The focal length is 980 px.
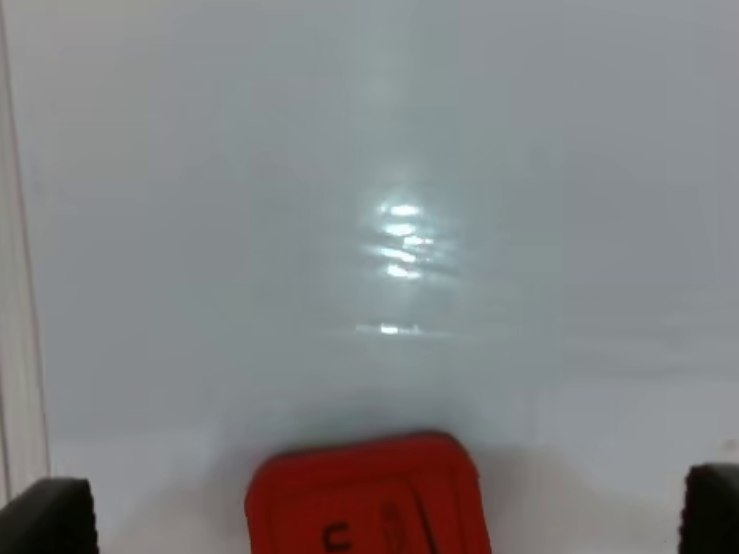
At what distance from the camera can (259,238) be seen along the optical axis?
25.5 centimetres

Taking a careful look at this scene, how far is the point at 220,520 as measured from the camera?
0.832 ft

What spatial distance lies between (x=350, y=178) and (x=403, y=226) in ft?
0.062

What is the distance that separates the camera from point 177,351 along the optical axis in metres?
0.254

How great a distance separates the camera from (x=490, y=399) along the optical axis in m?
0.257

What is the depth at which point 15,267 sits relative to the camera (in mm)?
251

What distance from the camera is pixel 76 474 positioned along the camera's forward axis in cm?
25.2

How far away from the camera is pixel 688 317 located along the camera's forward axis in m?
0.260

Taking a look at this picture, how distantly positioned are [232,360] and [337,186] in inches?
2.08

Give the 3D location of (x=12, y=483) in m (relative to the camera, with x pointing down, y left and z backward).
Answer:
(0.052, 0.090, -0.251)

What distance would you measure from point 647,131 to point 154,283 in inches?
5.29

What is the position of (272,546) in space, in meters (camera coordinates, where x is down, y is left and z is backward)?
(0.064, 0.023, -0.235)

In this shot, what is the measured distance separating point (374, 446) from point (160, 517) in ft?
0.196

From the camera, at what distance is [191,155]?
0.831 ft

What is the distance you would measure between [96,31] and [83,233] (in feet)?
0.170

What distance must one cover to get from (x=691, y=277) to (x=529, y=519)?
76 millimetres

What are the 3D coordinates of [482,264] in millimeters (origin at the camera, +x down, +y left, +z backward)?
(-3, -30, -257)

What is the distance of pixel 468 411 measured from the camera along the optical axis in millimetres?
257
